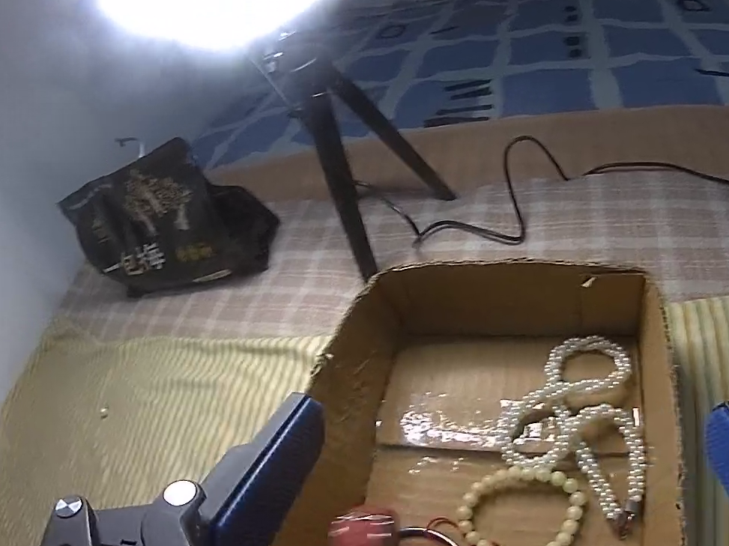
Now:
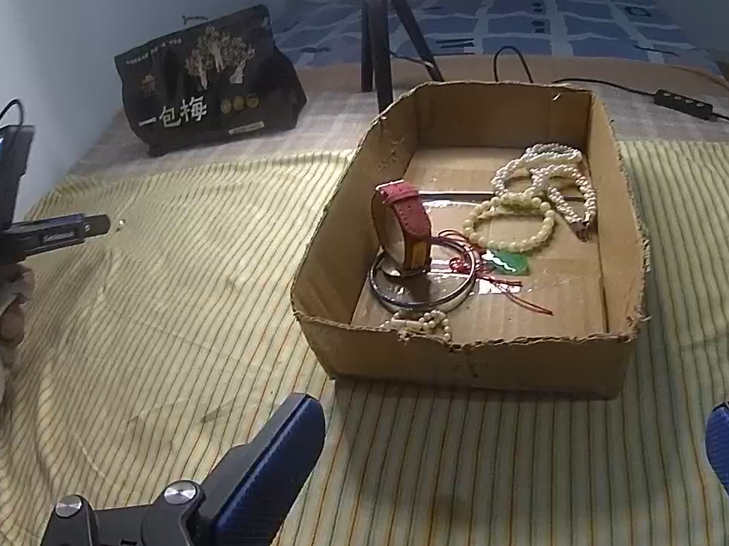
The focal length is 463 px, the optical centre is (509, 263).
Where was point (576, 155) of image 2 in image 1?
[622, 369]
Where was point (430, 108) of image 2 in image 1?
[408, 297]
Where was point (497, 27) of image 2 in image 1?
[521, 54]
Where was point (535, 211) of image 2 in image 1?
[557, 487]
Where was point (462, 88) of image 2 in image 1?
[447, 272]
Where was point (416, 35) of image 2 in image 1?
[388, 134]
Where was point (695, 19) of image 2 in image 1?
out of view
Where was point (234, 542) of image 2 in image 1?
on the gripper
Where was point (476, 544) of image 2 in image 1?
out of view
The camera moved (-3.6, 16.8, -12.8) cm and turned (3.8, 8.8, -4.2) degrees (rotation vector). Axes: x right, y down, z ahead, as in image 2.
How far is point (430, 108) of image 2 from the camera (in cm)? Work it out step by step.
Same point in image 1: (408, 297)
Lens distortion: too large to triangulate
Depth by eye ≈ 39.0 cm
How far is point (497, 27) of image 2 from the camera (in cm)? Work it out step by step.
Same point in image 1: (521, 54)
Lens distortion: too large to triangulate
Depth by eye ≈ 77.6 cm
